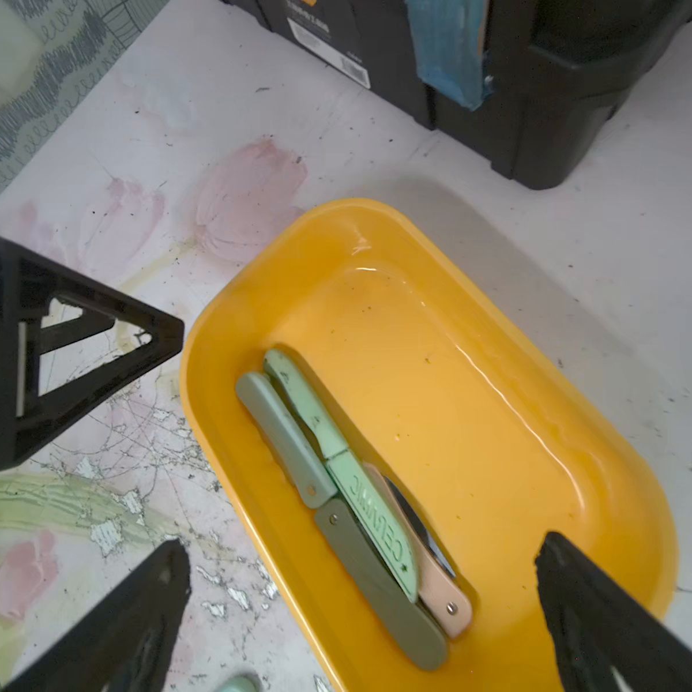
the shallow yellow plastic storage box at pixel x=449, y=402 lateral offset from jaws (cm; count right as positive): +5.7
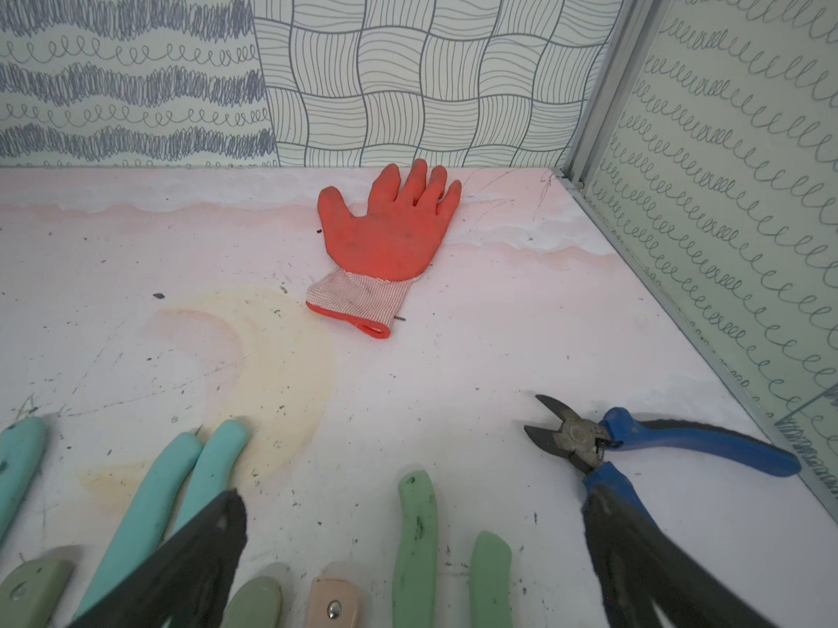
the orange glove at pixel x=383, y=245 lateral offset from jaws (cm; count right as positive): -2.2
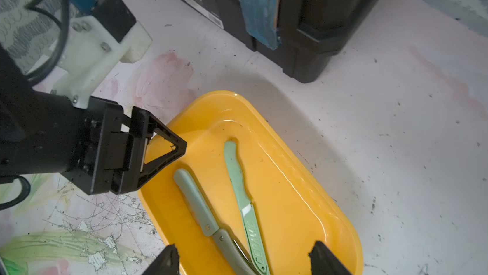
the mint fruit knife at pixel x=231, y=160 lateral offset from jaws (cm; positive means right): -1.6
